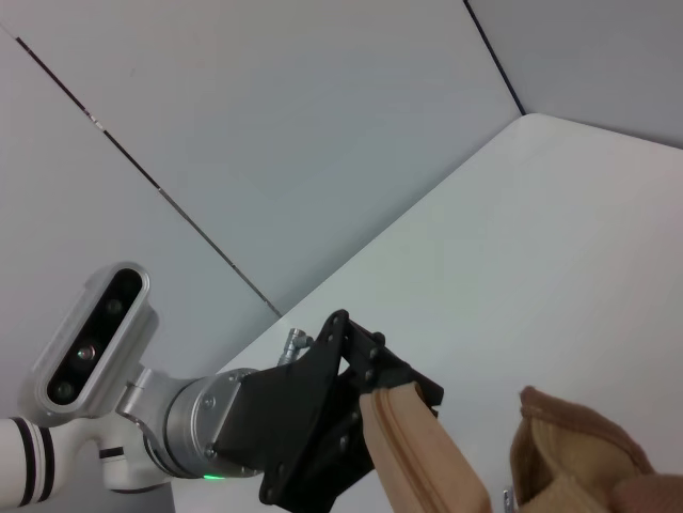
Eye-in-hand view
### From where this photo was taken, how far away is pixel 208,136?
Approximately 705 mm.

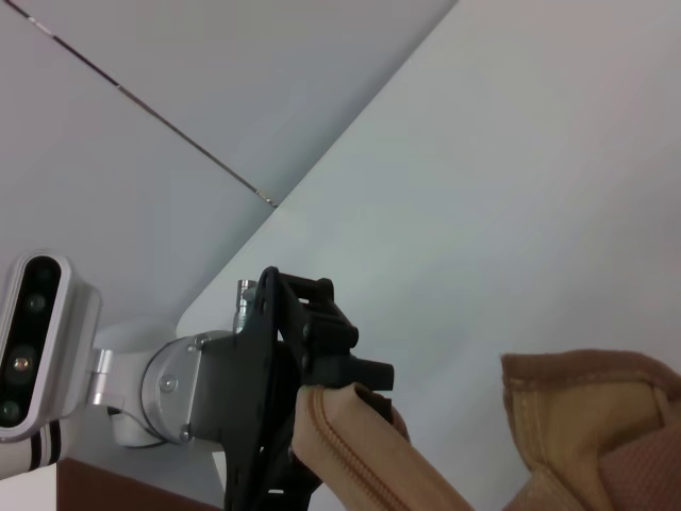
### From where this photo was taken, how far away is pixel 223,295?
Approximately 728 mm.

